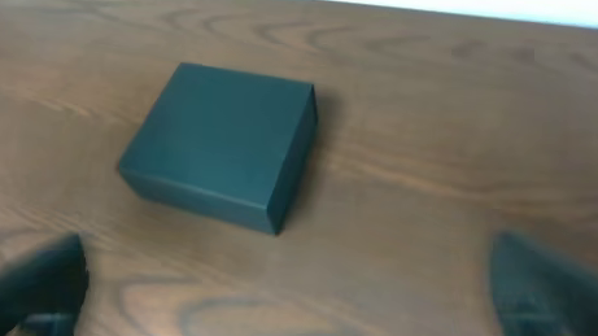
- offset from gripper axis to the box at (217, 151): left by 8 centimeters, down by 19 centimeters
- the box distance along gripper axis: 37 centimeters
